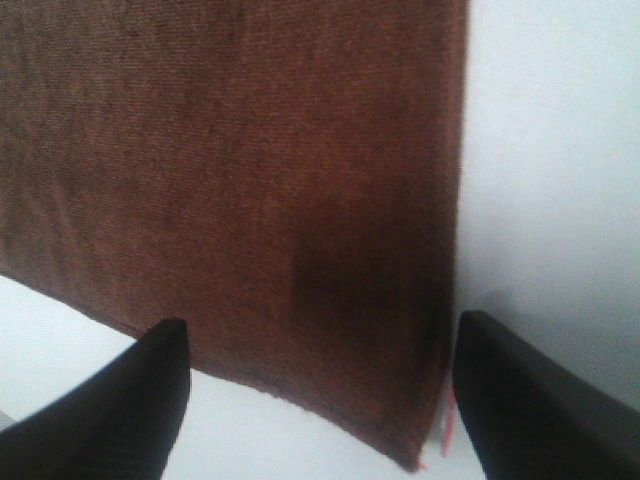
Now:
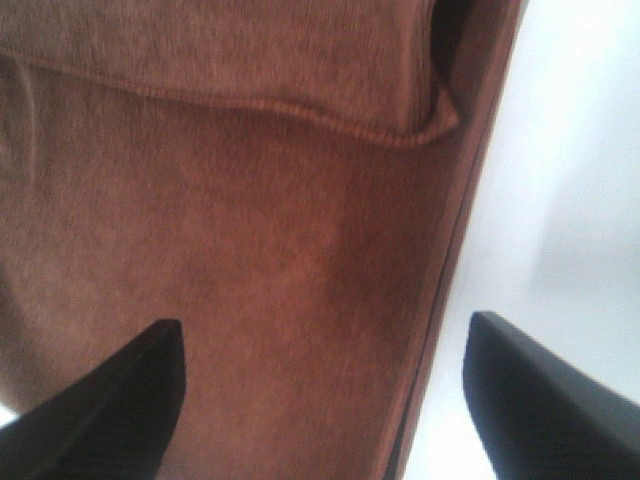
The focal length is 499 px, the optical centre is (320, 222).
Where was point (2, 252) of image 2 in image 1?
out of view
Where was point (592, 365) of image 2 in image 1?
out of view
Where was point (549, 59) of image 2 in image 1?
out of view
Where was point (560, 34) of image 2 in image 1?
out of view
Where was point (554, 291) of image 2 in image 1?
out of view
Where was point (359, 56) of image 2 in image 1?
out of view
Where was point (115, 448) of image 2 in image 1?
on the gripper
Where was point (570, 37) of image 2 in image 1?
out of view
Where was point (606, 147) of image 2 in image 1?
out of view
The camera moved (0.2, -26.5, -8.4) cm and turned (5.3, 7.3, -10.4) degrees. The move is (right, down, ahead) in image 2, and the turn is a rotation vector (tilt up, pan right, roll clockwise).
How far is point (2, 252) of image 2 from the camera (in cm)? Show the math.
Same point in image 1: out of view, so can't triangulate
Depth ≈ 24.0 cm
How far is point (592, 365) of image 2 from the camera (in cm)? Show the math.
Same point in image 1: out of view, so can't triangulate
Depth ≈ 15.2 cm
